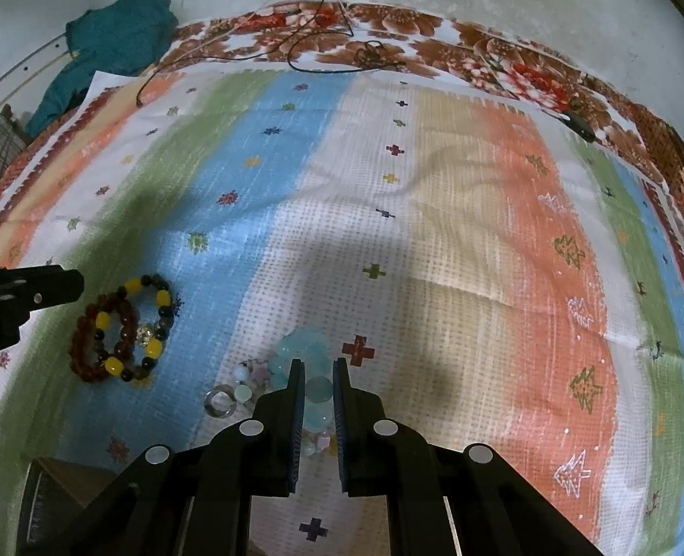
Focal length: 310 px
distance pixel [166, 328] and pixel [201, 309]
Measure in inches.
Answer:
1.2
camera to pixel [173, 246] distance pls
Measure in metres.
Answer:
0.232
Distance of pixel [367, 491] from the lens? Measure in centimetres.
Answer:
6.5
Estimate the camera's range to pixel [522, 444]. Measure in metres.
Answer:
0.157
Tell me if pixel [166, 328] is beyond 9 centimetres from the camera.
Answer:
Yes
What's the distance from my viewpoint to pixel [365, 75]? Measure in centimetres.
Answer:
42.6
